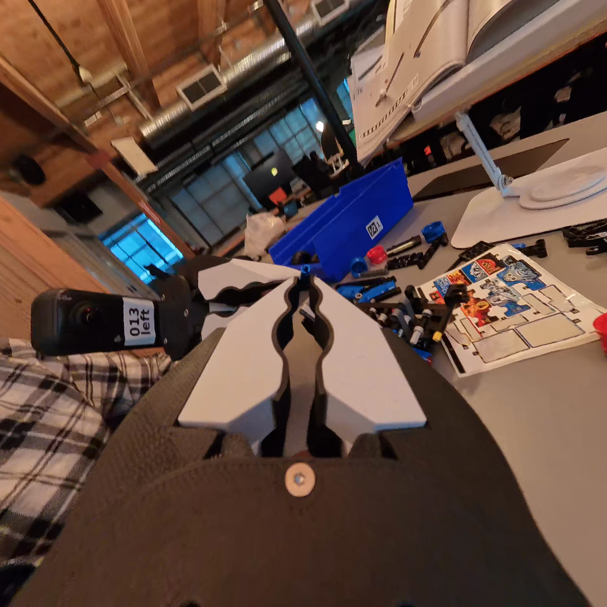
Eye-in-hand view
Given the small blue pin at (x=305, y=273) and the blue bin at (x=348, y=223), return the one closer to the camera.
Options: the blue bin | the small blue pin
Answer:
the small blue pin
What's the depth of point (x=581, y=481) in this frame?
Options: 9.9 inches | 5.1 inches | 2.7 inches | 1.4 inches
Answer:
5.1 inches
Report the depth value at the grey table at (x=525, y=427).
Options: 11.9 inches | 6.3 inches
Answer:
6.3 inches
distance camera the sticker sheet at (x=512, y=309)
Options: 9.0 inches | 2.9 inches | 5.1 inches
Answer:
9.0 inches
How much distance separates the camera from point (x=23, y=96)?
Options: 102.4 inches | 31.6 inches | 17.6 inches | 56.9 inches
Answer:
102.4 inches
